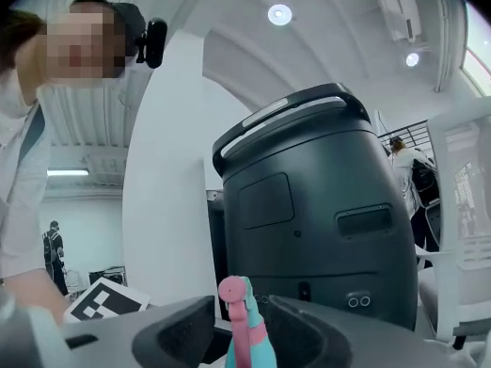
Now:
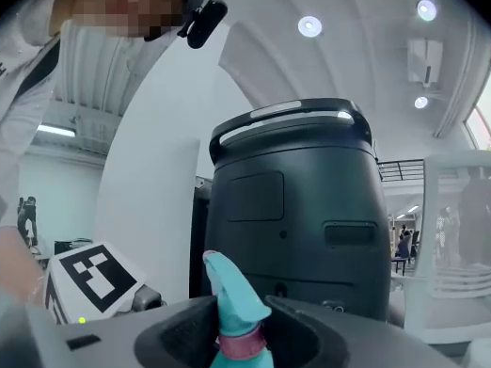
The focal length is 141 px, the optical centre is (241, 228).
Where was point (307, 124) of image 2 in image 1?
[300, 118]
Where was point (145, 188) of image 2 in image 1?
[162, 214]
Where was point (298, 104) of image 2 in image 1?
[285, 101]
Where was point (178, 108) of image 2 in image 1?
[175, 133]
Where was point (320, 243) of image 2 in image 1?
[335, 235]
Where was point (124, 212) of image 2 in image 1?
[148, 238]
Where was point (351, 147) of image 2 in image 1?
[349, 130]
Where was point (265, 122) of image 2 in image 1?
[260, 126]
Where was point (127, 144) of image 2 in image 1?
[137, 177]
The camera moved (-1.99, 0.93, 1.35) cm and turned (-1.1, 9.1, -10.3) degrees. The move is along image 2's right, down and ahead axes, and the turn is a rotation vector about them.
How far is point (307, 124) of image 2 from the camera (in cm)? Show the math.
In image 1: (300, 118)
Lens distortion: too large to triangulate
Depth by eye ≈ 30.9 cm
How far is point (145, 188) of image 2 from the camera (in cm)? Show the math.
In image 1: (162, 214)
Lens distortion: too large to triangulate
Depth by eye ≈ 29.4 cm
